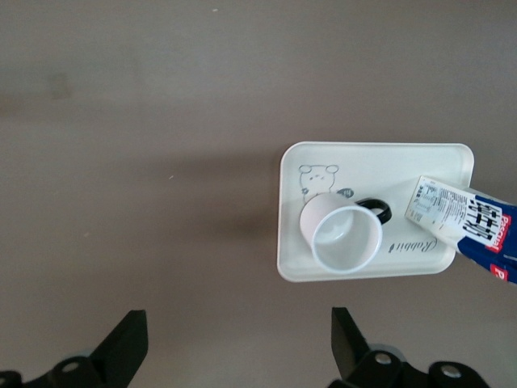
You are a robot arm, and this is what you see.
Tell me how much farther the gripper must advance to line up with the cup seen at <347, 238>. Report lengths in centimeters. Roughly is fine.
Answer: Around 33 centimeters forward.
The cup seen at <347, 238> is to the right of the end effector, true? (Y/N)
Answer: Y
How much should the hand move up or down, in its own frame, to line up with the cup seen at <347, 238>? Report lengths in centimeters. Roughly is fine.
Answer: Move the gripper 3 centimeters down.
